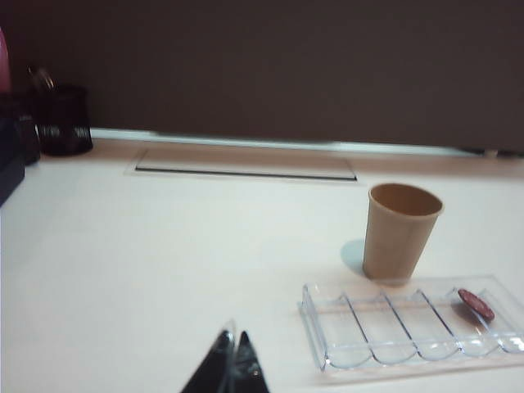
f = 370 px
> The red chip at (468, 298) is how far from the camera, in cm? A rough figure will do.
37cm
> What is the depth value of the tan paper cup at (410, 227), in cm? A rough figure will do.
35cm
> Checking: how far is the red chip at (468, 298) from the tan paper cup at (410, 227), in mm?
98mm
